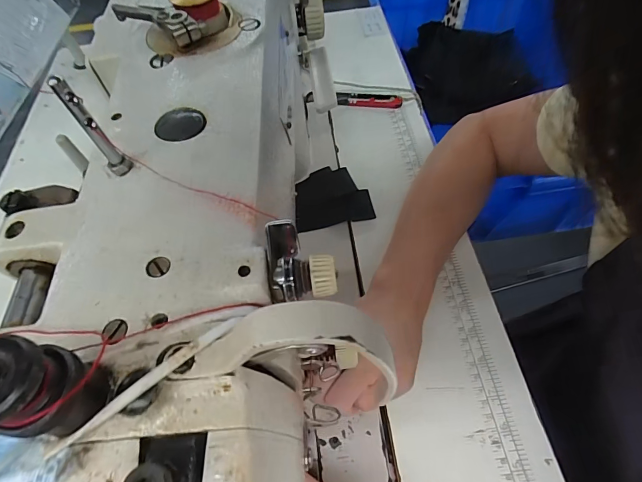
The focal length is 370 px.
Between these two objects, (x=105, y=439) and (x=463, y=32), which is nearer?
(x=105, y=439)

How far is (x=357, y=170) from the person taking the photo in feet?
1.39

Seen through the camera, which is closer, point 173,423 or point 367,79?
point 173,423

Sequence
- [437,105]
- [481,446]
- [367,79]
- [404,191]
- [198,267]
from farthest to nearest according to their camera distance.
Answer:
1. [437,105]
2. [367,79]
3. [404,191]
4. [481,446]
5. [198,267]

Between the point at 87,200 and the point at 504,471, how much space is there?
30.9 centimetres

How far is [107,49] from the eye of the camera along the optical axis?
0.765 feet

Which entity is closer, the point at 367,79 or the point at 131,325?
the point at 131,325

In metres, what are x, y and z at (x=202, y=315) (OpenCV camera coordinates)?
(-0.035, 0.022, 0.110)

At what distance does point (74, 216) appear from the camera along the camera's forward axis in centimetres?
13.9

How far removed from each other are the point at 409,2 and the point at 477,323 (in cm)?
76.0

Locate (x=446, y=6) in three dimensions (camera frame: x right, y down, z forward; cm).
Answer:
(27.6, -51.7, 82.6)

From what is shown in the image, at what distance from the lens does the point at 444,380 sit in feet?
0.99

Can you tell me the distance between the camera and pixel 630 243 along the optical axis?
10.21 inches

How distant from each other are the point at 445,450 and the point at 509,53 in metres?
0.84

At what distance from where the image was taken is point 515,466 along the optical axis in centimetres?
26.8

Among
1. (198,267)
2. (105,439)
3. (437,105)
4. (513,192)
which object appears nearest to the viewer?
(105,439)

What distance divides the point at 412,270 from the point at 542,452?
6.28 inches

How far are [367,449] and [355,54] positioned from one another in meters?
0.58

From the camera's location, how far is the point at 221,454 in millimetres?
95

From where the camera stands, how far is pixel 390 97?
1.607ft

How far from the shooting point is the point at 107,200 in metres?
0.14

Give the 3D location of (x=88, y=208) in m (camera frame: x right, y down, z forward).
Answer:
(-0.087, -0.012, 0.140)

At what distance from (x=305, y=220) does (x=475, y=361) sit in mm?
204
